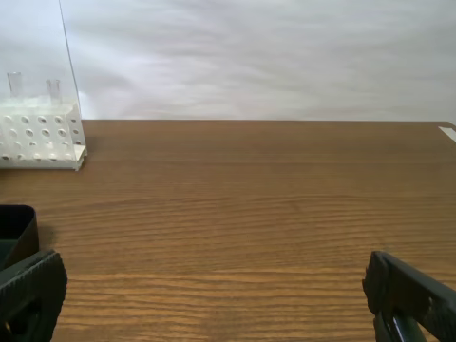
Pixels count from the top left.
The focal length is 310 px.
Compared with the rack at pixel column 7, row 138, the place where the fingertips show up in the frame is lower.
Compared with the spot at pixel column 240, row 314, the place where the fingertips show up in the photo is higher.
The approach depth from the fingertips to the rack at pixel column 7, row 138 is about 300 millimetres.
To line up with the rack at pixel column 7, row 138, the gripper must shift left.
